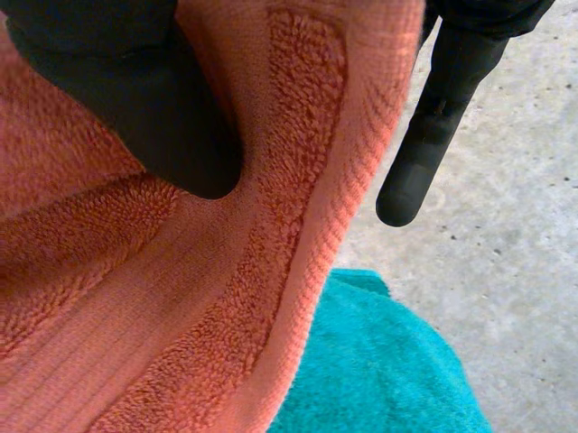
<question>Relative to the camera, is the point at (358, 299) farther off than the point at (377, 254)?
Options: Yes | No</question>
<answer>No</answer>
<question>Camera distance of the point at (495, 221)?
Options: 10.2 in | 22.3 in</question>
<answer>22.3 in</answer>
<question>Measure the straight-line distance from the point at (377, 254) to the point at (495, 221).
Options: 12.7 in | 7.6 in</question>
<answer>7.6 in</answer>
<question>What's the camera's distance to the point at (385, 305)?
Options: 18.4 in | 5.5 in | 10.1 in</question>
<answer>10.1 in</answer>
